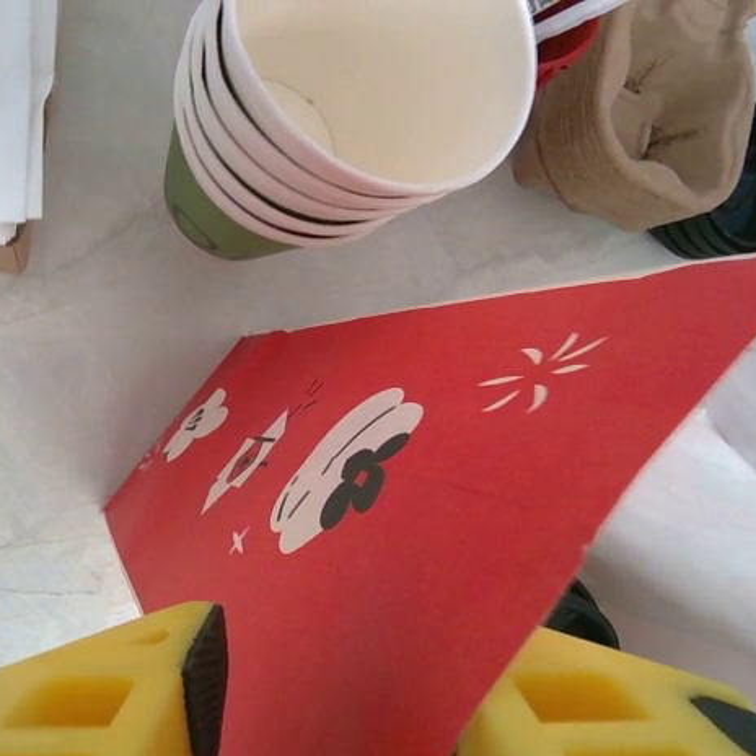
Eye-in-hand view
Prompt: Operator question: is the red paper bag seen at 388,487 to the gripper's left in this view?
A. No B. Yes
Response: A

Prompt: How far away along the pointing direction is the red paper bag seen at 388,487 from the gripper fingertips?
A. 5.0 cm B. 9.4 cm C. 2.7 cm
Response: C

